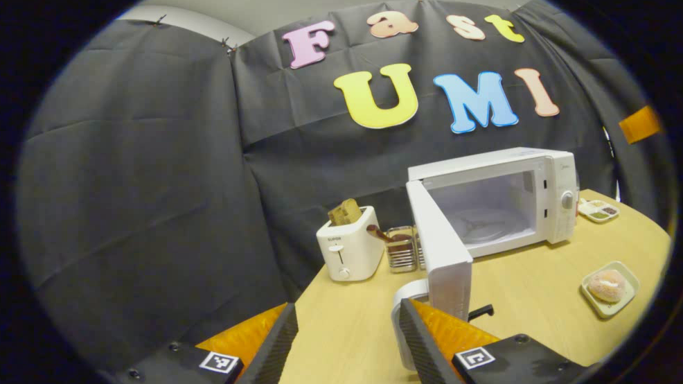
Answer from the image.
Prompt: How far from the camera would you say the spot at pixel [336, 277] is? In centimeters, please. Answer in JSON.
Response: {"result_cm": 56.8}

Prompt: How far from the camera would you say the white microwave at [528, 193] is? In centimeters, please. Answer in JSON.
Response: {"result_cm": 41.5}

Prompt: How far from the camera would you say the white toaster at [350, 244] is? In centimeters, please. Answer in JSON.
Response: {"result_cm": 53.7}

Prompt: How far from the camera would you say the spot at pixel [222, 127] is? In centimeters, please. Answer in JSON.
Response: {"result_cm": 81.3}

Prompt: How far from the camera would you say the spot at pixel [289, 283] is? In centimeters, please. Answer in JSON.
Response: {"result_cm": 100.2}

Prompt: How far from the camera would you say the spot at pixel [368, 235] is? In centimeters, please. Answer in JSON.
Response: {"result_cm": 57.9}

